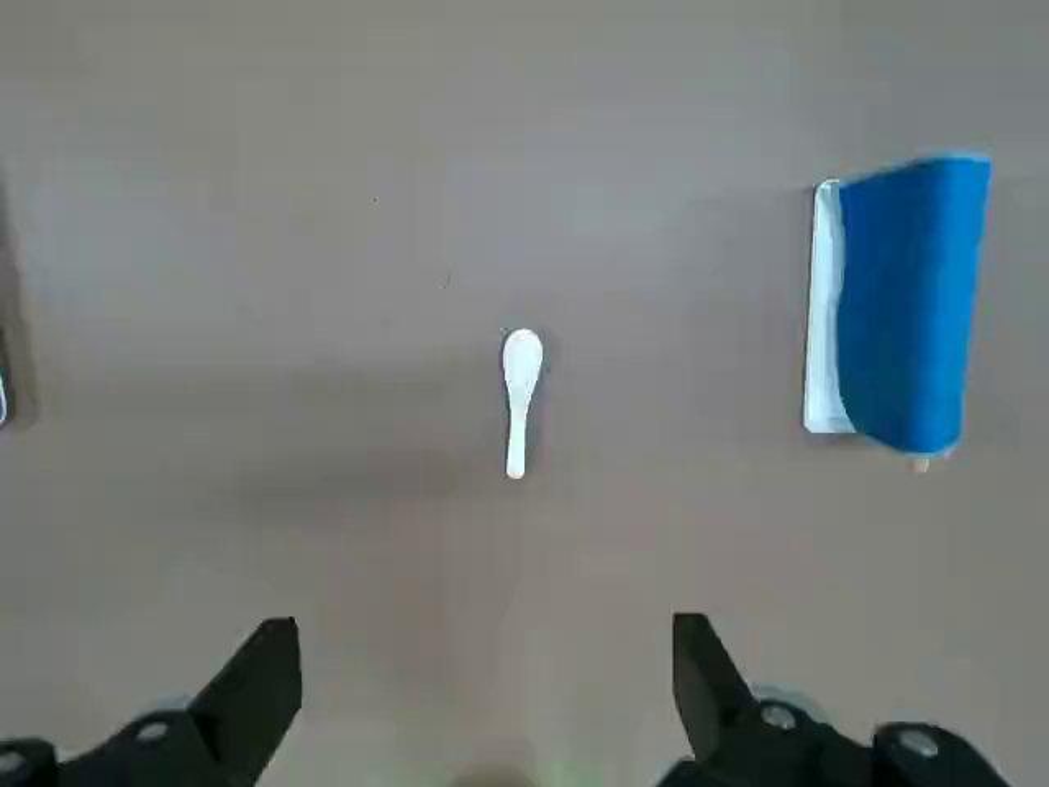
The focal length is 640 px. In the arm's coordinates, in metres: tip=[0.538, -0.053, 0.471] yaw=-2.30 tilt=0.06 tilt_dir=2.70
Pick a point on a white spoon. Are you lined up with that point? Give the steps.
White spoon: pixel (522, 351)
Spot straight below the gripper: (511, 374)
Offset right in the picture ≈ 0.010 m
Offset up in the picture ≈ 0.021 m
Picture right, in the arm's axes = (cos(yaw), sin(yaw)) = (cos(-2.30), sin(-2.30)) = (-0.666, -0.746)
Picture up, in the arm's axes = (-sin(yaw), cos(yaw)) = (0.746, -0.666)
Move = offset right × picture right + offset up × picture up = 0.010 × (-0.666, -0.746) + 0.021 × (0.746, -0.666) = (0.009, -0.021) m
Goal = tip + move = (0.538, -0.053) + (0.009, -0.021) = (0.547, -0.074) m
Length of the move = √(0.009² + (-0.021)²) = 0.023 m
Lined up (within 0.02 m)? 0.023 ≥ 0.02, so no
